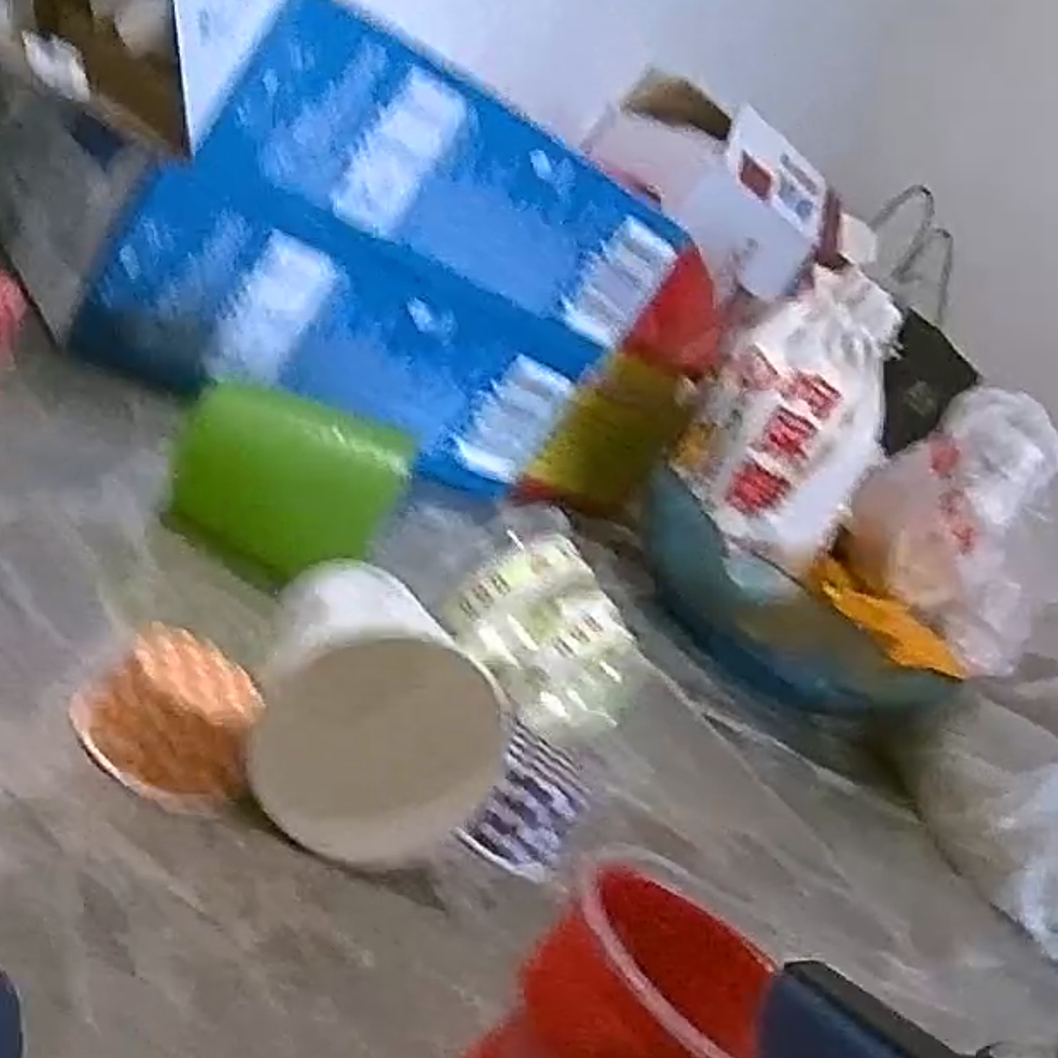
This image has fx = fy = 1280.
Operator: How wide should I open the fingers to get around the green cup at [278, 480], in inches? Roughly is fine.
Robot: About 3 in.
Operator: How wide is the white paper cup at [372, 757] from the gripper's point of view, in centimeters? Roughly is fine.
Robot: About 7 cm.
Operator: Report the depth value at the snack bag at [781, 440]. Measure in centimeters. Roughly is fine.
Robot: About 69 cm.
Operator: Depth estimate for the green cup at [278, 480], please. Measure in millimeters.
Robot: About 461 mm.
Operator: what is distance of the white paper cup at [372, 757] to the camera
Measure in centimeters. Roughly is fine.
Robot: About 34 cm.
